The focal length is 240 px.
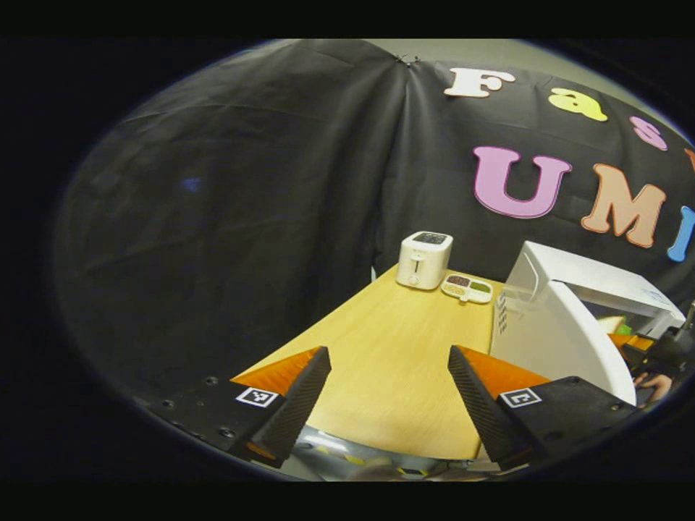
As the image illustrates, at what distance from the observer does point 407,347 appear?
42.4cm

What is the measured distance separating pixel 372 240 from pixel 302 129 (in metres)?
0.53

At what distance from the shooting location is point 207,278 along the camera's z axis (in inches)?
20.06

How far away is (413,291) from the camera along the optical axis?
64.0 centimetres

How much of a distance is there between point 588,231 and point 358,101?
0.88 m

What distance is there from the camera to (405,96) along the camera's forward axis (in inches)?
25.96

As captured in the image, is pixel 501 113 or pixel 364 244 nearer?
pixel 501 113

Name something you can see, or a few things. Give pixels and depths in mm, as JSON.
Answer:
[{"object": "small divided dish", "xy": [467, 288], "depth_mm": 638}, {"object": "light wooden table", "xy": [392, 362], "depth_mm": 386}, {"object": "black cloth wall", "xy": [240, 202], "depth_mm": 520}, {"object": "white toaster", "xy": [424, 259], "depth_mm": 592}]

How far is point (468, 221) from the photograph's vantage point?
687 mm

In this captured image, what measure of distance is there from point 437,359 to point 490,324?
0.21m

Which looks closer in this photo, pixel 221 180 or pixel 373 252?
pixel 221 180

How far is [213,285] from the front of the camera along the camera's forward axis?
0.53 meters

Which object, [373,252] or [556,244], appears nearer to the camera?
[556,244]

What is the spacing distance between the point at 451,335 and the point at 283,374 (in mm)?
449

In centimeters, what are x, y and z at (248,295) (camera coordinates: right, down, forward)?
(-28.8, 11.0, 61.7)

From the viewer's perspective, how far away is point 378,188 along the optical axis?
0.80 metres

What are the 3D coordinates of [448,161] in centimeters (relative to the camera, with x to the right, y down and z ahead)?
(32.6, -39.0, 66.3)

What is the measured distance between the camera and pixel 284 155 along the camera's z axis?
54.9cm
